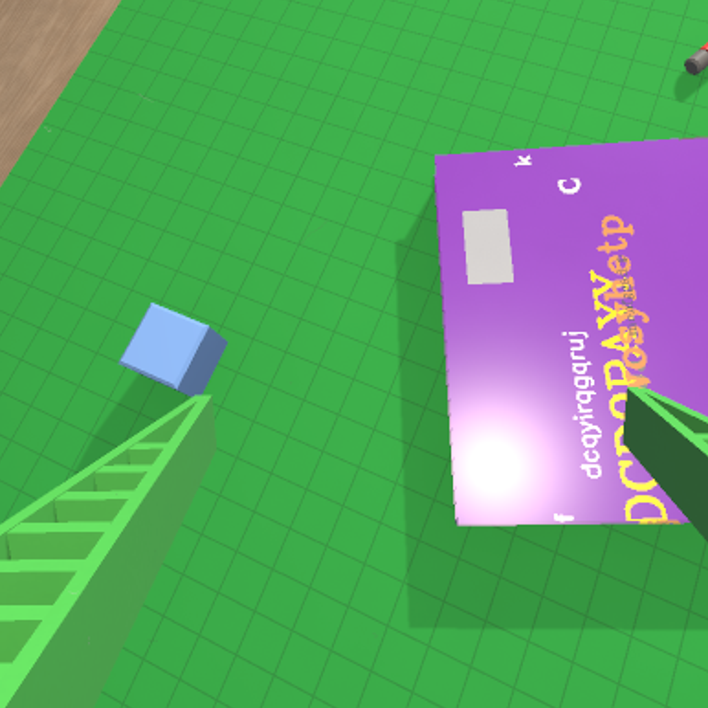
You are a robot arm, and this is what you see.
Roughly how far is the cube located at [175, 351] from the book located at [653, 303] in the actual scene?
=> 17.9 centimetres.
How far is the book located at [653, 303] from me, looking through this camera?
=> 22.3 centimetres.
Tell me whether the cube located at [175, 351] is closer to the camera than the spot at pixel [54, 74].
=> Yep.
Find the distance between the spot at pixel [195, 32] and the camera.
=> 30.0 centimetres.
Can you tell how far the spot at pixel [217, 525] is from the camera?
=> 24.0 centimetres.
